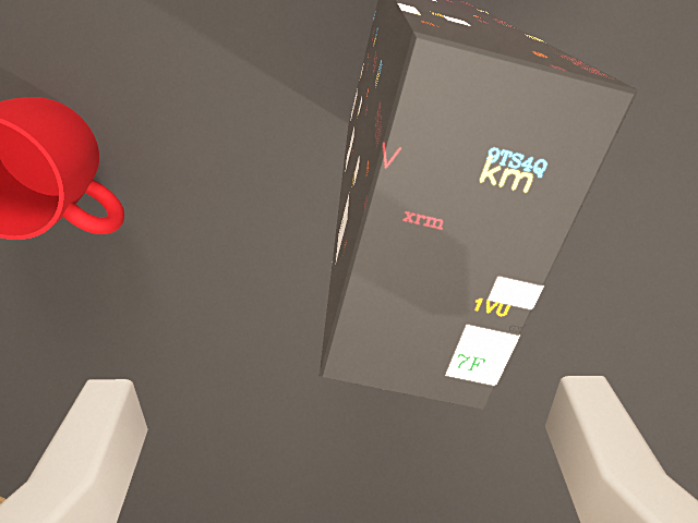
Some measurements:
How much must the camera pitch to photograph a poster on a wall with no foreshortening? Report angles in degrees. 61 deg
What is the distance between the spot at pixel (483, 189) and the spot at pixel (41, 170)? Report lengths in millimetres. 328 mm
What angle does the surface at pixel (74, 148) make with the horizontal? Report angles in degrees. 87 deg
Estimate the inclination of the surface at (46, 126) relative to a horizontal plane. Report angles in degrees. 89 deg
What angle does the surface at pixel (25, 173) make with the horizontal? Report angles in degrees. 0 deg
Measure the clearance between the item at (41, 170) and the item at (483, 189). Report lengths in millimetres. 145 mm
